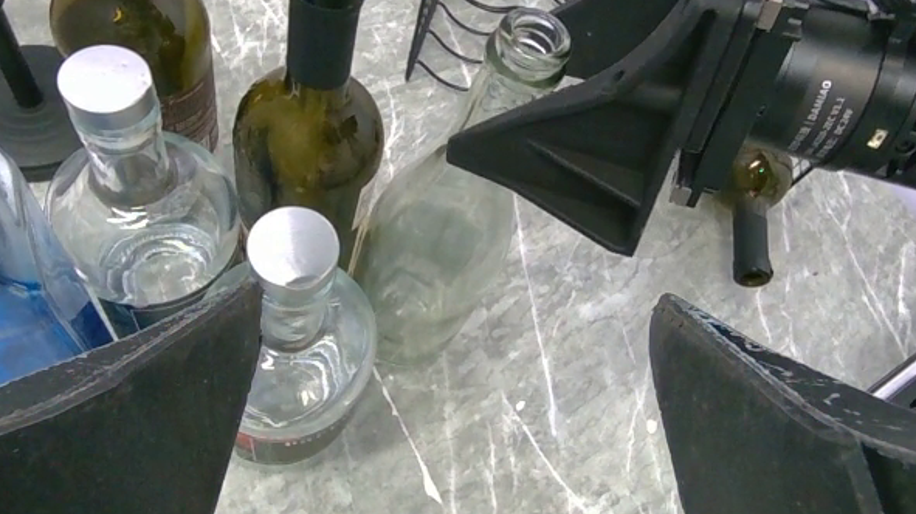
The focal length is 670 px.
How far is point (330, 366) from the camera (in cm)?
32.2
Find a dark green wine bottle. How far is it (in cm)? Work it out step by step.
Position in the image: (307, 126)
Opposite edges: (262, 77), (379, 114)
Span in pixels = √((379 - 262)² + (114 - 77)²) = 123 px
Physical span ≈ 5.7 cm
Depth = focal length · physical span / span in pixels = 670 · 5.7 / 123 = 31.0 cm
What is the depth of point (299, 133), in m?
0.310
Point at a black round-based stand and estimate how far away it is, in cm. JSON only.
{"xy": [30, 132], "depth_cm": 47.0}
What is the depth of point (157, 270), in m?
0.334
